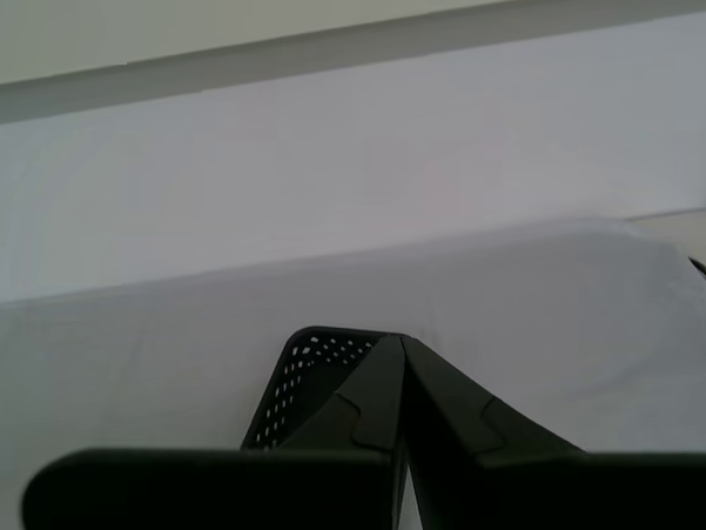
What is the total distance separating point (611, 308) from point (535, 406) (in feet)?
0.522

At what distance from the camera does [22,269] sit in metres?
0.546

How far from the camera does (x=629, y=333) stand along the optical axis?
46.8cm

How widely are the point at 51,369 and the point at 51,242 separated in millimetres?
156

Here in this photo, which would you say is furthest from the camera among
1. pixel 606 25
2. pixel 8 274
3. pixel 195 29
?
pixel 8 274

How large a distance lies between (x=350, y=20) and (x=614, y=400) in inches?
15.78

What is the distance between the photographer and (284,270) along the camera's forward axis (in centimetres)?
61.6

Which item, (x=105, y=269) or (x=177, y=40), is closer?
(x=177, y=40)

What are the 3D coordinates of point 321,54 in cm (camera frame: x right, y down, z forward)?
(-2.8, -18.4, 40.4)

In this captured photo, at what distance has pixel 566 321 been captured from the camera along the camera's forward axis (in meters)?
0.492

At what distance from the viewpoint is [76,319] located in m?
0.607

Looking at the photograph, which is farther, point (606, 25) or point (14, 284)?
point (14, 284)

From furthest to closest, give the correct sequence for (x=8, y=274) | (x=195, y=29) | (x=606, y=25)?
(x=8, y=274) > (x=606, y=25) > (x=195, y=29)

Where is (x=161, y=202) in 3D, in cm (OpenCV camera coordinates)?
(-20.6, -6.7, 49.5)

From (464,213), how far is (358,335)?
0.211 meters

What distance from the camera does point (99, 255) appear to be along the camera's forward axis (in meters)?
0.543

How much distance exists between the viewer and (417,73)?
1.389 feet

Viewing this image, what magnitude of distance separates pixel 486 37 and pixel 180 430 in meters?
0.477

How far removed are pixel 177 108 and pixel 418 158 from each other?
243mm

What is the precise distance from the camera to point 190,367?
1.718ft

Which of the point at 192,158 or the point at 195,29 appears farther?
the point at 192,158

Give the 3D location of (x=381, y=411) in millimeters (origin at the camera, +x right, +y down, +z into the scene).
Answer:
(4, 22, 68)

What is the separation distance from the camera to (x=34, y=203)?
483mm
